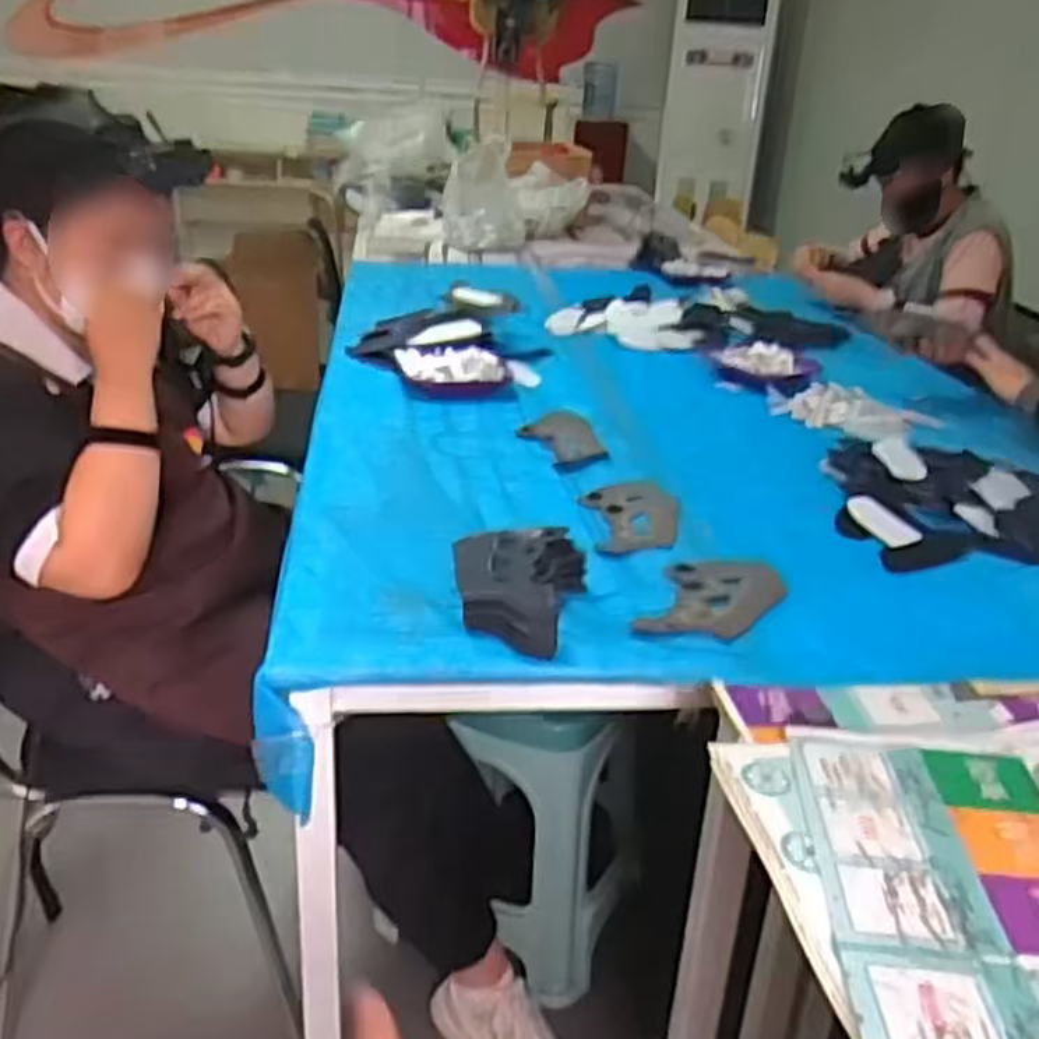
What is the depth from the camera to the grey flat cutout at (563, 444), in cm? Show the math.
Edge pixels: (516, 431), (607, 457)
Actual span across the line of sight ~ 13.8 cm
Span in the image = sqrt((607 - 516)**2 + (457 - 431)**2) = 95 px
Focal length ~ 1010 px
Depth = focal length * actual span / span in the image = 1010 * 13.8 / 95 = 146.7 cm
